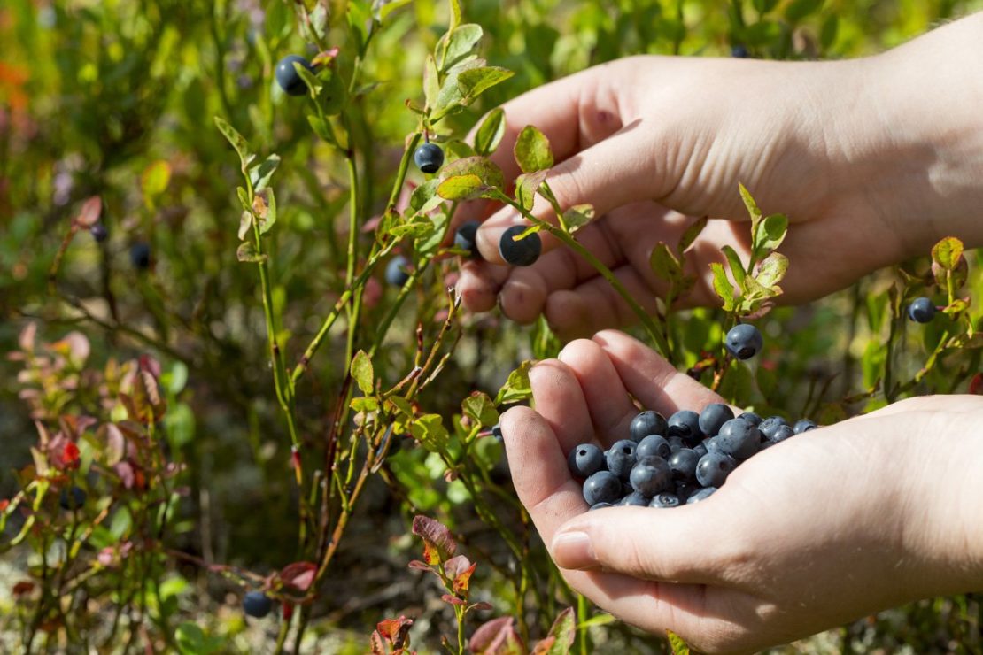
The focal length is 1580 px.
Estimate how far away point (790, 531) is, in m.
0.40
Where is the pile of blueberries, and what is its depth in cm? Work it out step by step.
Pixel: (676, 456)
Edges: (577, 477), (813, 422)
Size in the image = √((813 − 577)² + (477 − 422)²) = 242 px
Physical size ≈ 6.6 cm
Depth = focal length × physical size ÷ size in the image = 1580 × 6.6 ÷ 242 = 43.1 cm
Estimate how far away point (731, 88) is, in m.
0.51
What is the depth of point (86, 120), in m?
0.64
